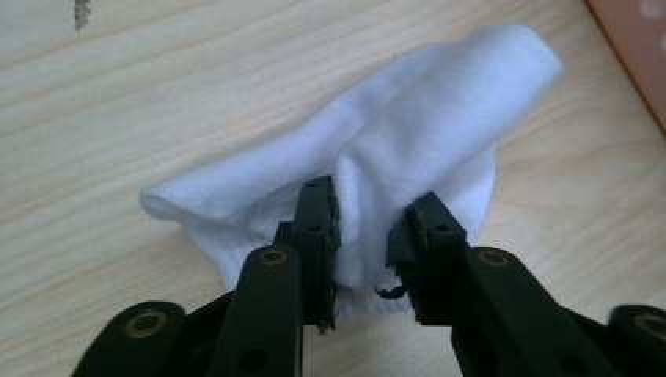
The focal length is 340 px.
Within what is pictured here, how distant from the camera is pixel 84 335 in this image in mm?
115

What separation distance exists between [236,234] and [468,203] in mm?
73

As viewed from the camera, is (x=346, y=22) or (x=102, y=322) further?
(x=346, y=22)

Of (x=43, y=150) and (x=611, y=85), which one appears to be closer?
(x=43, y=150)

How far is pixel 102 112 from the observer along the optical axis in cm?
12.5

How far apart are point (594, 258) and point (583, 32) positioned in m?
0.095

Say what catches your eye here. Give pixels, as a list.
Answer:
- white sock (407, 148)

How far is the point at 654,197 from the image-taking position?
0.453 feet

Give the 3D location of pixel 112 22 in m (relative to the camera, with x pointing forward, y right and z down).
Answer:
(0.129, -0.084, -0.063)

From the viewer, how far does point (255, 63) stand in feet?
0.432

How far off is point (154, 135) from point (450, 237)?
0.357 ft

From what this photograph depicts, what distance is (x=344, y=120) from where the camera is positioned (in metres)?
0.109

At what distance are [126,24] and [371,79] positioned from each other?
98 millimetres

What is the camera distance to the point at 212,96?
129mm

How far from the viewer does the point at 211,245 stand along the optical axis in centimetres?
10.1

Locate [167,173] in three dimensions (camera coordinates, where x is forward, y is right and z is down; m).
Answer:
(0.124, -0.060, -0.005)

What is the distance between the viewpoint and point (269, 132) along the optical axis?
12.9 cm
